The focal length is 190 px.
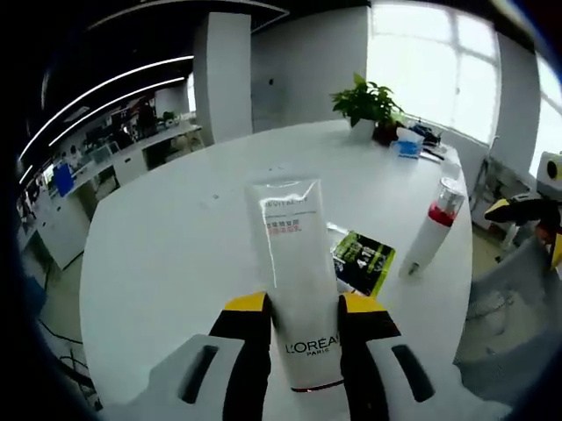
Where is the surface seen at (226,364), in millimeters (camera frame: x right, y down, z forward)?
(-25, 51, 45)

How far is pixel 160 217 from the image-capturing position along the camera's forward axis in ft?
1.247

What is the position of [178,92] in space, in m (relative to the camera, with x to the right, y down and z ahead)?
(-3.417, -3.509, 3.565)

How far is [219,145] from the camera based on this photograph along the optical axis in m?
0.892

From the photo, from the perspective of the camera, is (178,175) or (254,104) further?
(254,104)

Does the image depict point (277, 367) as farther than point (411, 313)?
No

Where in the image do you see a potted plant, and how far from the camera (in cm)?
(367, 104), 77.6 cm

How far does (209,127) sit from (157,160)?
98.1cm

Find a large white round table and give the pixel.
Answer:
[176,237]

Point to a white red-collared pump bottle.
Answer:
[430, 230]

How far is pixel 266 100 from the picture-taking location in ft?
8.980

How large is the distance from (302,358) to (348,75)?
264.0 centimetres

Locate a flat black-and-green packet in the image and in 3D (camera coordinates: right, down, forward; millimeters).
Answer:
[363, 260], at (104, 73, 282)

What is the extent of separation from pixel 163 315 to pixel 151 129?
3.379 metres

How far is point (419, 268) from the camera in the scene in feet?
0.737

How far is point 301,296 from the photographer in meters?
0.098

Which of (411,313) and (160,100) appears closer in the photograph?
(411,313)

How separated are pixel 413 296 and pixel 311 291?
0.224 meters

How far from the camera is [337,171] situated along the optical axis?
0.568 m

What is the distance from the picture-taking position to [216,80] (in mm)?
1784

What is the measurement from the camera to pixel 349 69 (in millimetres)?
1767
